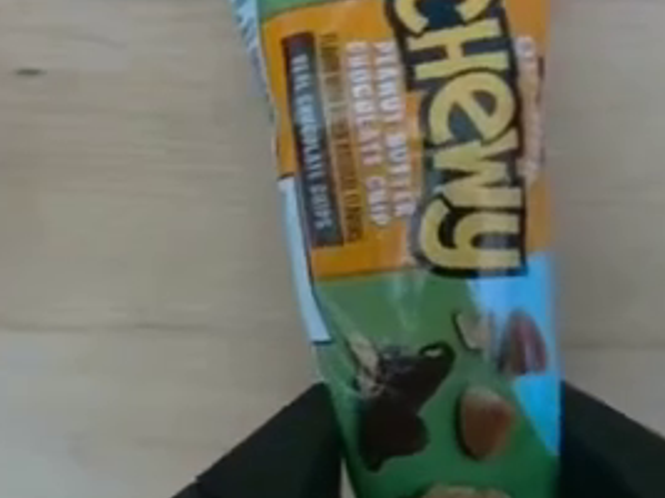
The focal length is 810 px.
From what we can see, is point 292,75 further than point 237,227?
No

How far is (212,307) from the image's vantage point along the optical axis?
11.3 cm

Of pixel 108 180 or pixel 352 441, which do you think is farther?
pixel 108 180

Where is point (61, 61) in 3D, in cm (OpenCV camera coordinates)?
(-3.7, -2.6, 11.1)

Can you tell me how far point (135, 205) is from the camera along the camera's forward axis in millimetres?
112

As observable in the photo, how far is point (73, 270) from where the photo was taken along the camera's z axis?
0.12 metres

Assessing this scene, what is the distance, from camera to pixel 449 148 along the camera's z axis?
80 mm

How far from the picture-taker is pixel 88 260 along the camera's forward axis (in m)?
0.11

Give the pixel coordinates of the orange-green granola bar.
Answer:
[419,267]

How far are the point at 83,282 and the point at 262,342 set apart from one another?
0.03m

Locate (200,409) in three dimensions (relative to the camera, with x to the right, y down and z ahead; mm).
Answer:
(-19, 23, 115)

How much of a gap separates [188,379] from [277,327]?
0.050 feet

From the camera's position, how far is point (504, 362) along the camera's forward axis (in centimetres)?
8.1

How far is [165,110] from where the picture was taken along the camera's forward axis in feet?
0.36

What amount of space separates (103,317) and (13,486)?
0.03 meters

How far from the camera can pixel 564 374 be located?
0.11 metres

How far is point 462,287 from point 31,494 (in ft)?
0.25
